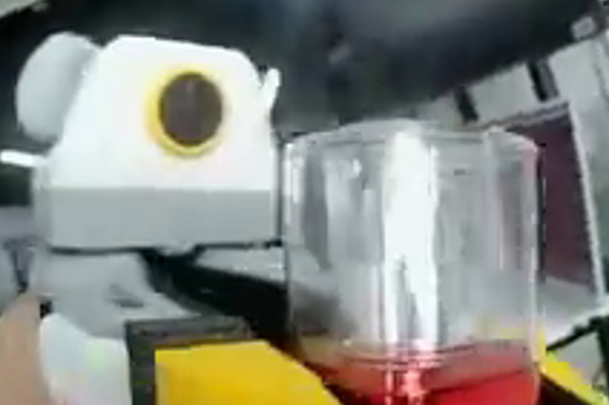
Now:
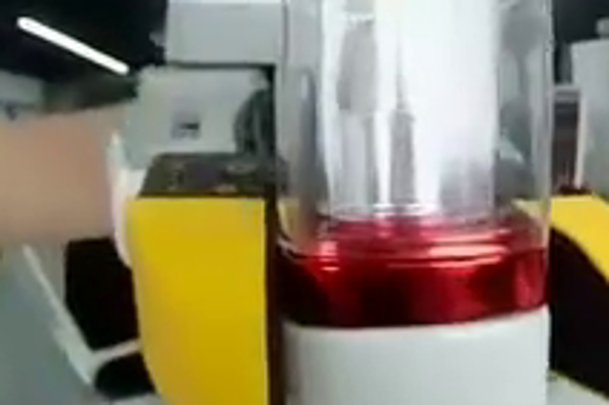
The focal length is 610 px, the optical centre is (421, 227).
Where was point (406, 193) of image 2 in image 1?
moved
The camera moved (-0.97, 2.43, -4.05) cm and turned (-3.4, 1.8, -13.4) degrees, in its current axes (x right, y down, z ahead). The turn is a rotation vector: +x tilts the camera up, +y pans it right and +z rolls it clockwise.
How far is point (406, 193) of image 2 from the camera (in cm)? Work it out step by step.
Same point in image 1: it moved, so can't triangulate
Depth ≈ 7.5 cm
